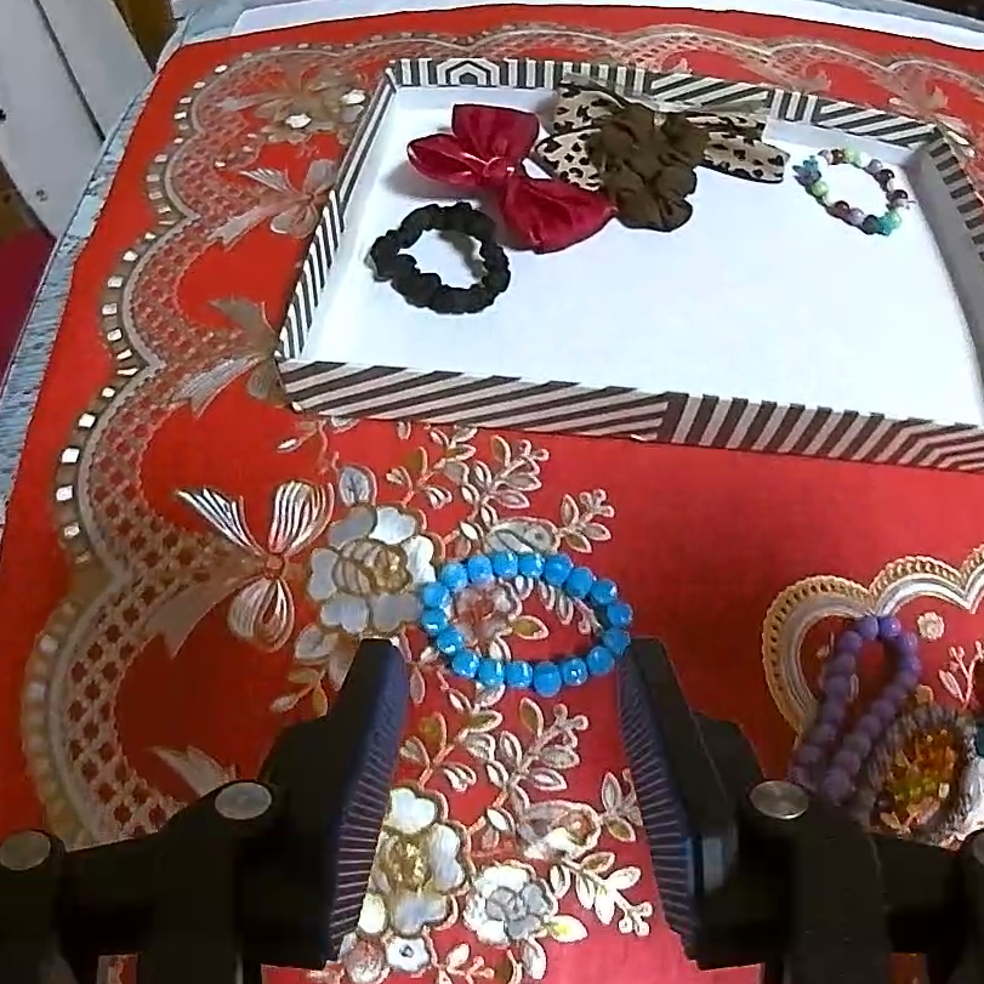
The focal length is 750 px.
> Select right or left: which way should the striped tray @ <329, 368> move to be centred horizontally in this photo?
[A] left
[B] right
[B]
> Compared to the black scrunchie @ <390, 257>, is the red bow more to the left or to the right in this photo?
[A] right
[B] left
[A]
> Would a person carrying the black scrunchie @ <390, 257> over to the brown scrunchie @ <646, 148> have to move it toward the right or the left side of the photo?
[A] right
[B] left
[A]
> From the red bow, is the striped tray @ <329, 368> down or up in the frame?
[A] up
[B] down
[B]
